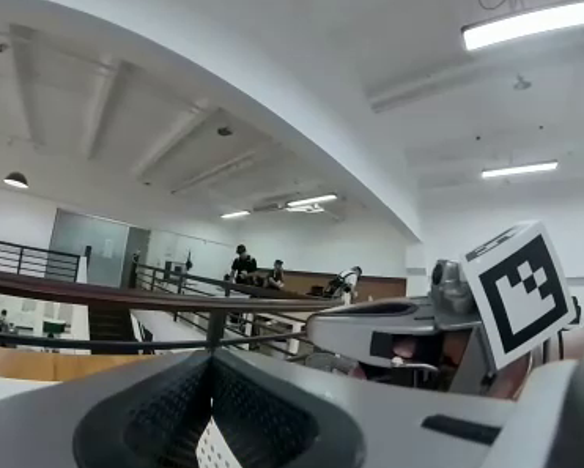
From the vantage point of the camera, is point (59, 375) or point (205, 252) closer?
point (59, 375)

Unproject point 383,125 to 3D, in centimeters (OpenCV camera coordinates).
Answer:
(142.0, -157.2, 350.3)

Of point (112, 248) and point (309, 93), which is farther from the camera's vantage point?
point (112, 248)

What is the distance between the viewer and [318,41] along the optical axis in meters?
2.271

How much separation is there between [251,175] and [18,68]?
4909 mm

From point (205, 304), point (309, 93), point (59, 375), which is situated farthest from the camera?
point (309, 93)

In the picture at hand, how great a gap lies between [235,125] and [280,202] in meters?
2.553

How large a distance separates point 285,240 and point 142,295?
18.771ft

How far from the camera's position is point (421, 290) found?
16.514 ft

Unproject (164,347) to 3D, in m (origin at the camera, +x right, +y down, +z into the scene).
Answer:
(-0.532, 0.517, 0.883)

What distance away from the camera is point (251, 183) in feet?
19.015

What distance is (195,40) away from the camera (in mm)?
1043

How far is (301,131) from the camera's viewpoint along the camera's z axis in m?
1.705

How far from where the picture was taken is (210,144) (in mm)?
4282

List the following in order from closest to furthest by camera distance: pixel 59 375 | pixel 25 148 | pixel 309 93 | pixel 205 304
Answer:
pixel 59 375 < pixel 205 304 < pixel 309 93 < pixel 25 148

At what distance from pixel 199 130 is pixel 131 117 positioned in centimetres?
128.8

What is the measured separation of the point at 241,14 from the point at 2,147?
6274 mm

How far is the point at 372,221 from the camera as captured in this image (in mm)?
5772

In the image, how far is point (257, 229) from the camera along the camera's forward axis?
695.2 centimetres

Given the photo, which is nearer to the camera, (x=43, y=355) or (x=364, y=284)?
(x=43, y=355)

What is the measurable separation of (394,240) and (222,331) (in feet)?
16.792

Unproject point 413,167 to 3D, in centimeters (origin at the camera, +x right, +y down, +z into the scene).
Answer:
(237.5, -123.2, 462.3)

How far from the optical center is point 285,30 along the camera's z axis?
1.845 meters
